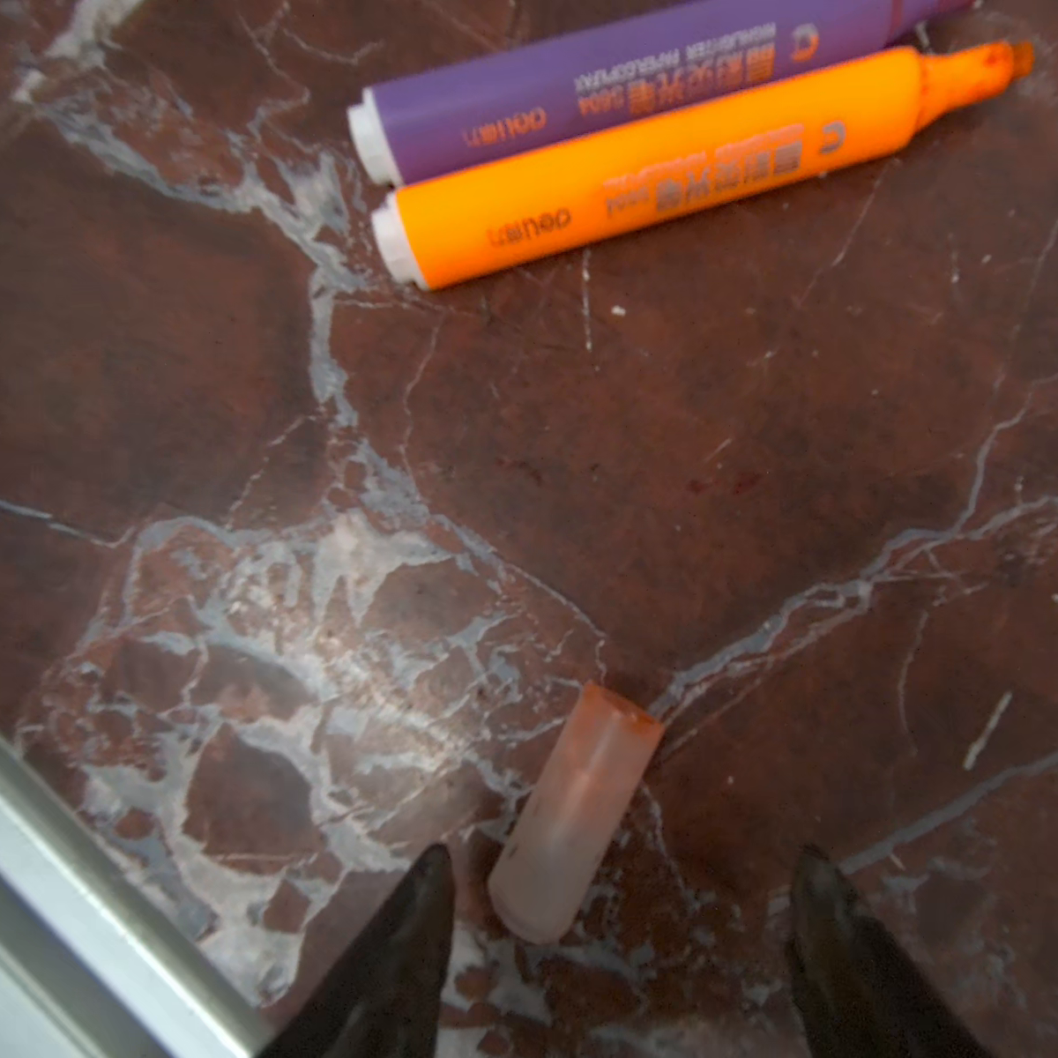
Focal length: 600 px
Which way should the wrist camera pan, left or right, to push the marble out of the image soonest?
left
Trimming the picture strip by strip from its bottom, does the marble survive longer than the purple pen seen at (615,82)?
no
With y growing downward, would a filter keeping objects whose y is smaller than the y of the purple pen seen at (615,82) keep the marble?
no
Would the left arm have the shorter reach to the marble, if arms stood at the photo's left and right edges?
no
